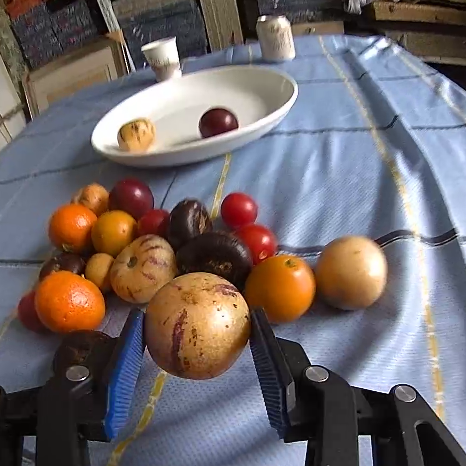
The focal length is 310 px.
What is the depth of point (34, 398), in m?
0.069
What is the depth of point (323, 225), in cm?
20.6
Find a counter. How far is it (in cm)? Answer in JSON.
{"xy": [421, 178], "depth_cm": 20.1}
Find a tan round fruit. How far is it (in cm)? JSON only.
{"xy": [351, 273], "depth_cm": 14.7}
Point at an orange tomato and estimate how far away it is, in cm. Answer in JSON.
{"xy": [279, 289], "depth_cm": 14.7}
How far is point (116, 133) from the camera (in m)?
0.380
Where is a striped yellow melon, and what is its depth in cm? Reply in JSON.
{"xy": [197, 326], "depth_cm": 10.7}
